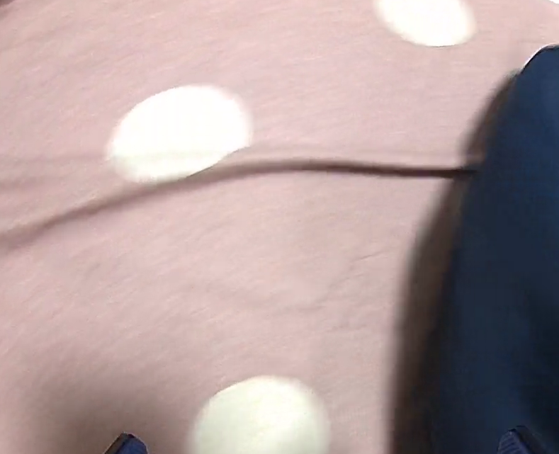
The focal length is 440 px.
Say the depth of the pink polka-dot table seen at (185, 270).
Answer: Approx. 9.5 inches
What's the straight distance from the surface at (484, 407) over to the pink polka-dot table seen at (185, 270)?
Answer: Approx. 7.0 inches
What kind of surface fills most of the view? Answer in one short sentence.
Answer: It is a pink fabric with large white spots.
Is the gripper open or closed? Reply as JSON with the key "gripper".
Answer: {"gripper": "open"}
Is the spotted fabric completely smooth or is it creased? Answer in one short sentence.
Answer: It is creased, with a long fold running across it.
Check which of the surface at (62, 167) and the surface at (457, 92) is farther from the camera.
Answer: The surface at (457, 92)
